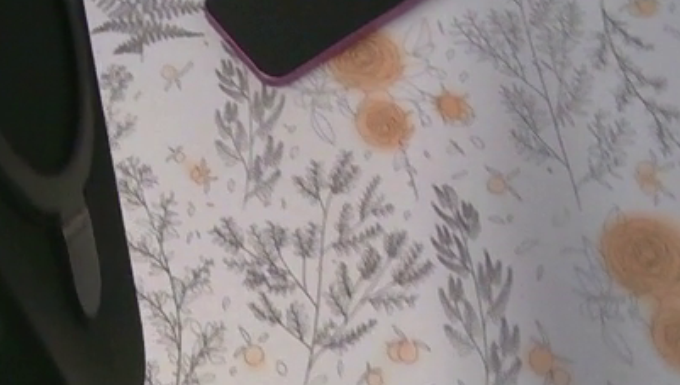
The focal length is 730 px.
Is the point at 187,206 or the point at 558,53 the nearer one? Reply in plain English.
The nearer one is the point at 187,206.
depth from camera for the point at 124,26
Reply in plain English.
It's about 15.6 in away.
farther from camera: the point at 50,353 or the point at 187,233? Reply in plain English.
The point at 187,233, it's more distant.
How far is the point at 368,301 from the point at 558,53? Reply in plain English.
About 7.1 in, straight-line.
